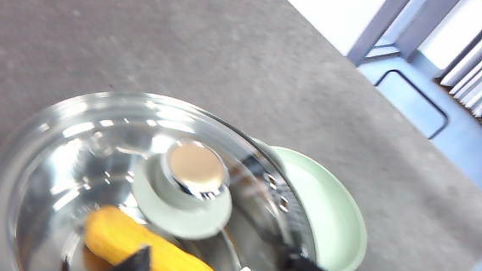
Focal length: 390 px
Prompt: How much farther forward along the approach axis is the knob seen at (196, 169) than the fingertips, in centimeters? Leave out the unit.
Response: 11.6

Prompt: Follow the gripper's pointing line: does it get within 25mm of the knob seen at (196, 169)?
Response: yes

